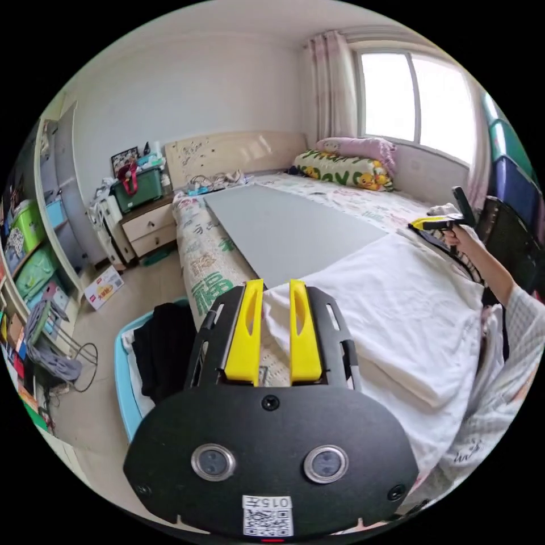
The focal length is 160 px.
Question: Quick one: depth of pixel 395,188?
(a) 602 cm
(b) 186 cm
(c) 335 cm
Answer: (b)

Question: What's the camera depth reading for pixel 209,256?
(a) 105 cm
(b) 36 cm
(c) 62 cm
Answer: (c)

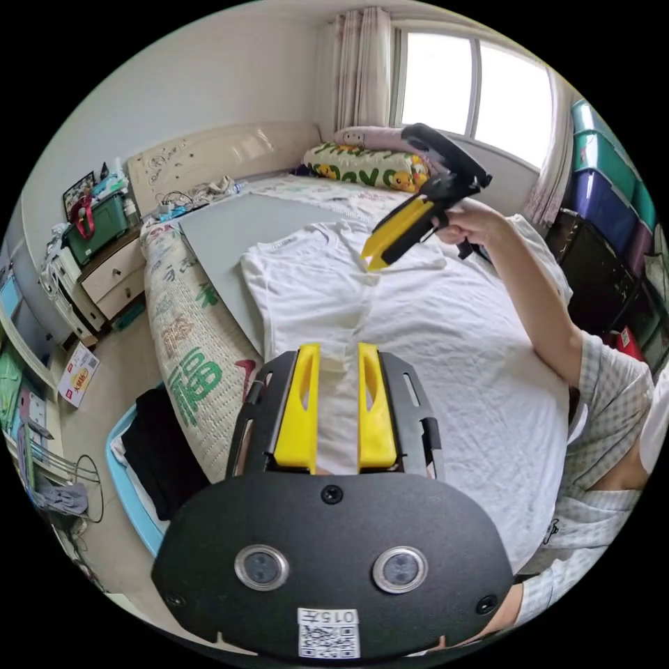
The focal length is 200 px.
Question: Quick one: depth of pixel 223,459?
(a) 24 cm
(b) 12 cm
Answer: (a)

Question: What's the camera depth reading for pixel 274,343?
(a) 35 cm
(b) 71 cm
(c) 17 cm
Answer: (a)

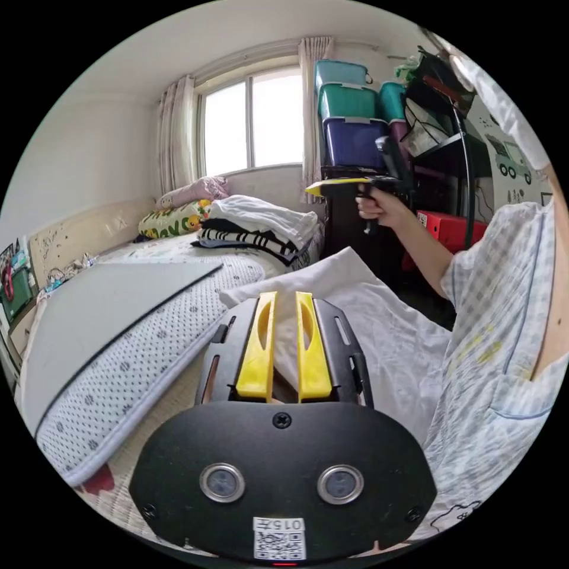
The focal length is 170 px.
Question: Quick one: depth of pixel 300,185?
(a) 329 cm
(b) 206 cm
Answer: (b)

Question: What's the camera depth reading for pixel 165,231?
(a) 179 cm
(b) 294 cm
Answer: (a)

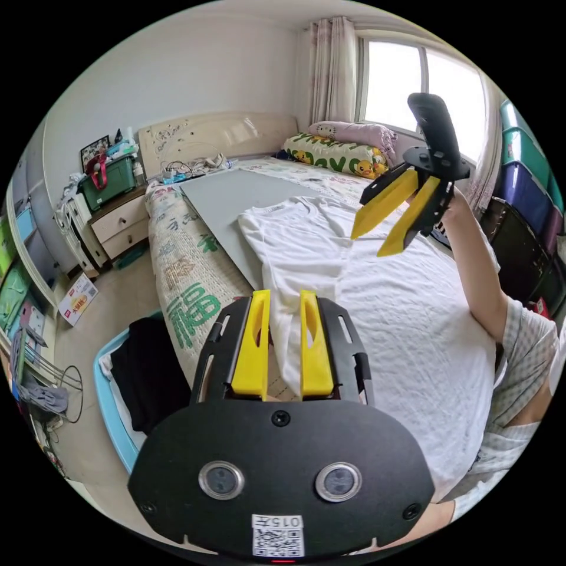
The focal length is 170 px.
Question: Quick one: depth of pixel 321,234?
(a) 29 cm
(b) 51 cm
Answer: (b)

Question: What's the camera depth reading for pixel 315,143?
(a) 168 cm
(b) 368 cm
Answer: (a)

